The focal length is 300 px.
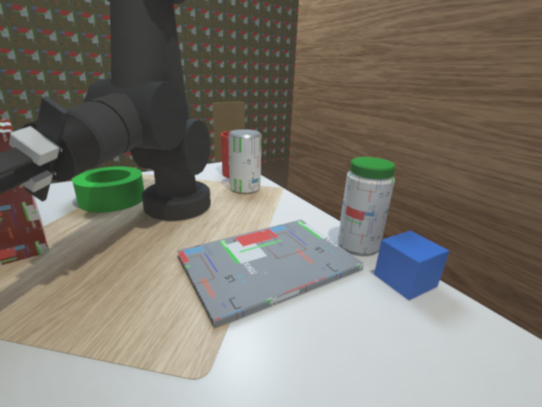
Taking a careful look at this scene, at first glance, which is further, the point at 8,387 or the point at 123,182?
the point at 123,182

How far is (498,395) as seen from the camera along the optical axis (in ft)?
0.805

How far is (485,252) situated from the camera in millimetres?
511

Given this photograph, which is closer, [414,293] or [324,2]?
[414,293]

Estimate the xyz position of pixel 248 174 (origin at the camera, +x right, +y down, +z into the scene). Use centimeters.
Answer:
(-4.5, -5.9, 60.0)

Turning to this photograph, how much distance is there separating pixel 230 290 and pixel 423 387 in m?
0.201

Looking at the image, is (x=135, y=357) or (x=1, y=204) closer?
(x=135, y=357)

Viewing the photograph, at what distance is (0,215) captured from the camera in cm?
35.8

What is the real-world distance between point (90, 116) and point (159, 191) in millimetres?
207

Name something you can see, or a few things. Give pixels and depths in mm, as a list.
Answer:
- cube (410, 264): 334 mm
- book (262, 269): 372 mm
- jar (366, 204): 393 mm

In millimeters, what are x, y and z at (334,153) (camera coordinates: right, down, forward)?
(168, -130, 780)

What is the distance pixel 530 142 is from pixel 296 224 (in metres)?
0.361

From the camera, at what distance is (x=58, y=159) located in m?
0.295

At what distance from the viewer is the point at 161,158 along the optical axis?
46.9cm

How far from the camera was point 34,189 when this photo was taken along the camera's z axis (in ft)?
0.943

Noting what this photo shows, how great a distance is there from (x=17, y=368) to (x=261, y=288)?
0.741ft

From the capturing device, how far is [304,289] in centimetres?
34.7

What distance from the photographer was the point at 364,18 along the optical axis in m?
0.629
